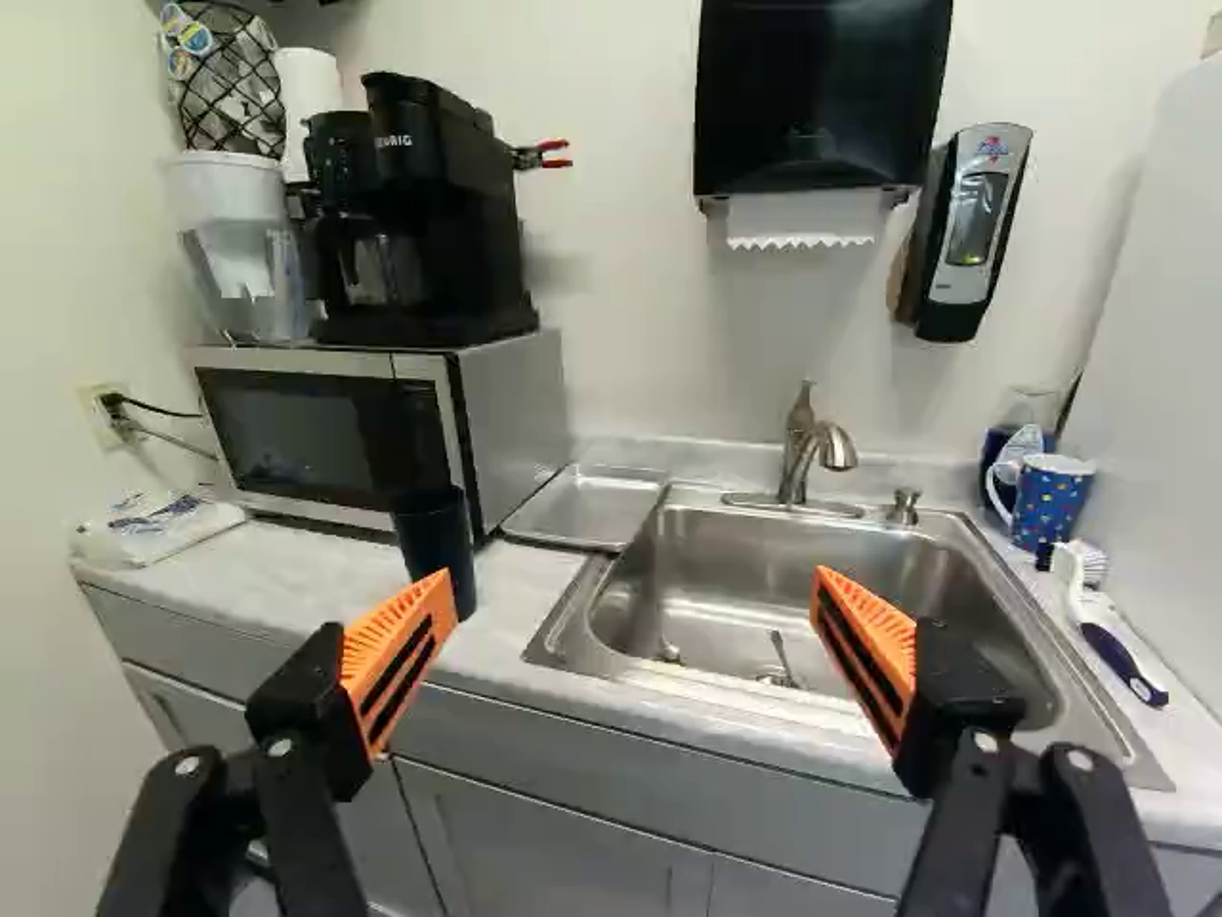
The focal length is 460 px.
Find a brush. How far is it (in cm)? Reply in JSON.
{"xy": [1114, 646], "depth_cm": 49.9}
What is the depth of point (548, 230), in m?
0.919
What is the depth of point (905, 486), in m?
0.891
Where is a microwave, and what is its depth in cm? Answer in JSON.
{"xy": [344, 430], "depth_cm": 69.0}
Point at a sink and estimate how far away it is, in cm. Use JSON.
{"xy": [697, 675], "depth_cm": 50.8}
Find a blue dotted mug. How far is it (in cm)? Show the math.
Pixel: (1049, 503)
Opposite edges: (1036, 557), (1061, 455)
Apparent size = √((1061 − 1036)² + (557 − 455)²) = 105 px
Real size ≈ 16.1 cm
Depth = focal length × real size / apparent size = 460 × 16.1 / 105 = 70.5 cm
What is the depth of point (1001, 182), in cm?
63.3
